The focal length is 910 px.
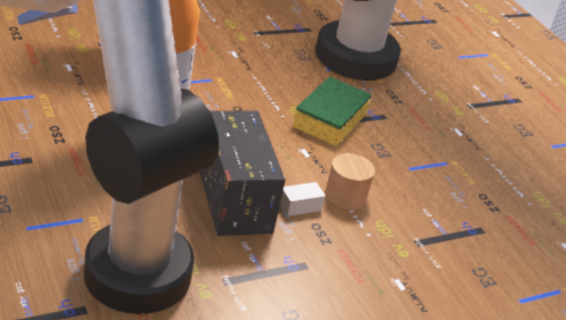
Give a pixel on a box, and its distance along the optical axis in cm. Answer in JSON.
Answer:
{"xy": [243, 176], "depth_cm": 96.7}

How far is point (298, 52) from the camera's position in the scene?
136.0 centimetres

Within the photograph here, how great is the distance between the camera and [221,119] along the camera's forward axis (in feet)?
3.428

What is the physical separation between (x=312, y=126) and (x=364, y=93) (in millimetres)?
102

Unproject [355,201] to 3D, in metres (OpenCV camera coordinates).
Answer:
(0.086, 0.049, 1.076)

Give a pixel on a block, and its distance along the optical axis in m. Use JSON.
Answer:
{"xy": [302, 199], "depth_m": 1.045}

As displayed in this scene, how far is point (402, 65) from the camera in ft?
4.543

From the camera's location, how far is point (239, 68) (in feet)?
4.244

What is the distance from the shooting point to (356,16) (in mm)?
1295

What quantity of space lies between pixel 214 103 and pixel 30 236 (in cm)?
34.6

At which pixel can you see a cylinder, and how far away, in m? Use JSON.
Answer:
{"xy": [349, 180], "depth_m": 1.057}

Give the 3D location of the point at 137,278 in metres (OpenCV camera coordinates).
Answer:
(-0.140, 0.114, 0.884)

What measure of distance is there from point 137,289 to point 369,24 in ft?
1.942

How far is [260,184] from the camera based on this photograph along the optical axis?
971 millimetres

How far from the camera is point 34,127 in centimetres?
110.2

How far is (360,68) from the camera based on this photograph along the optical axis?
4.301ft
